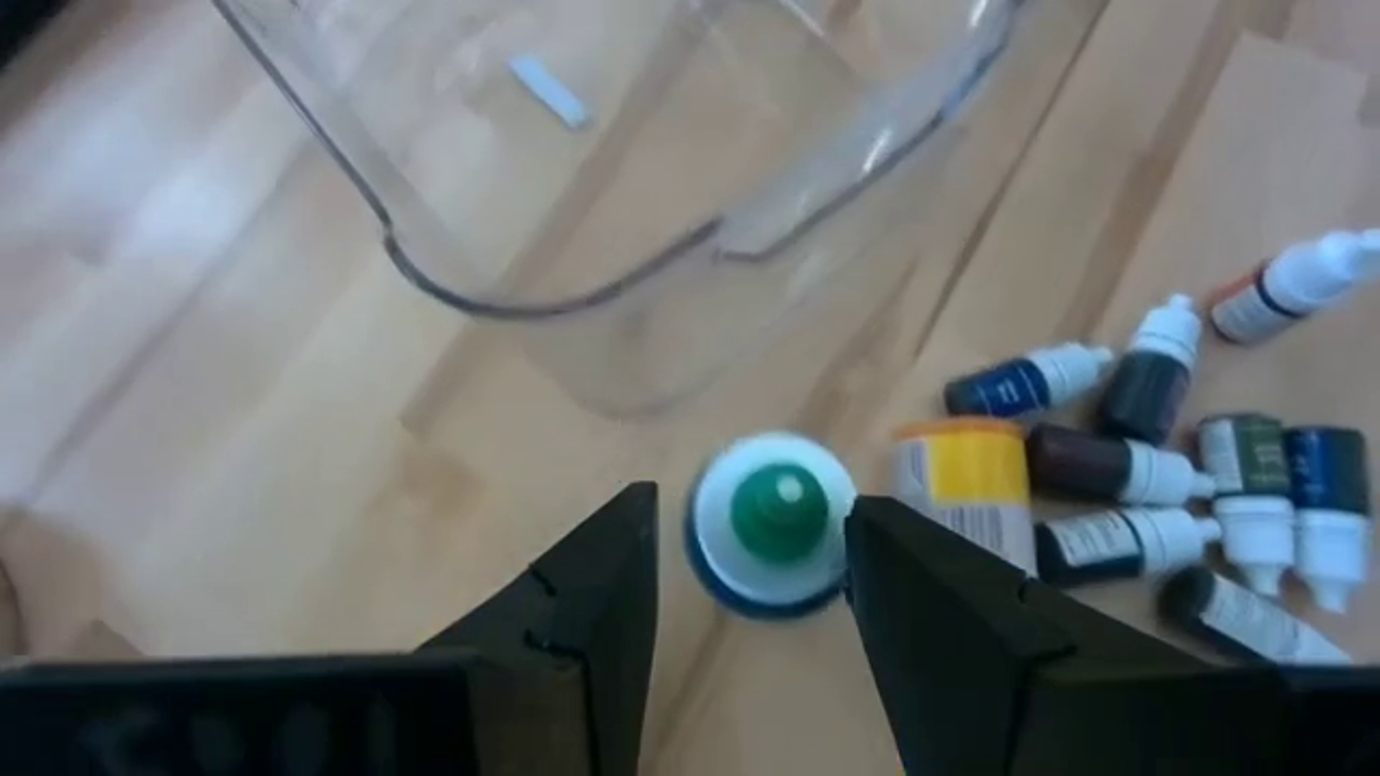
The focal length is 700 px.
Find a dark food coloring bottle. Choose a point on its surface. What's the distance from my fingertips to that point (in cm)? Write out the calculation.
Where the fingertips would meet: pixel (760, 517), depth ≈ 11.0 cm
Dark food coloring bottle: pixel (1137, 410), depth ≈ 19.1 cm
Ahead = object depth - fingertip depth = 19.1 - 11.0 = 8.1 cm
Right of the fingertips ≈ 11.2 cm
Down from the fingertips ≈ -1.5 cm
Straight-line distance = √(ahead² + right² + down²) = √(8.1² + 11.2² + (-1.5)²) = 13.9 cm
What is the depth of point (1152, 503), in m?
0.188
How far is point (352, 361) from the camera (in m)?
0.229
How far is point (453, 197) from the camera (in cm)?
24.5
